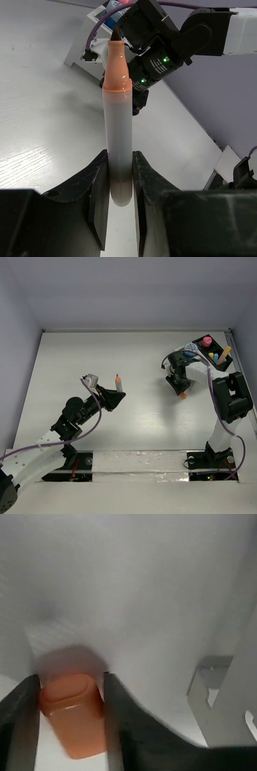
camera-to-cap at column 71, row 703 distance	13.9 cm
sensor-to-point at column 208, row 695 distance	15.9 cm
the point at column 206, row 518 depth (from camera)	11.9 cm
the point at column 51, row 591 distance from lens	12.3 cm
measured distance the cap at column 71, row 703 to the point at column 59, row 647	2.2 cm
